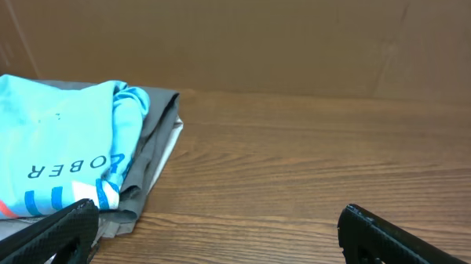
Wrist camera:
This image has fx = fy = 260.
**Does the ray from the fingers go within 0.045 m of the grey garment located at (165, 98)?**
nope

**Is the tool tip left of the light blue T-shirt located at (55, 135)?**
nope

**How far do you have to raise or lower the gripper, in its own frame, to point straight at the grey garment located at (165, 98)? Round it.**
0.06 m down

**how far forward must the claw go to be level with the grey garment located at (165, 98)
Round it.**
~0.30 m

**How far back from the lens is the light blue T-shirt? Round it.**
~0.25 m

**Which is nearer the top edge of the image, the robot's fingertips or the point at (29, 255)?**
the robot's fingertips

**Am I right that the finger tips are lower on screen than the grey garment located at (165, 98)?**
yep

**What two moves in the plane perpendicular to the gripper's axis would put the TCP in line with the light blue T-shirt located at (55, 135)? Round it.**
0.17 m left and 0.05 m down

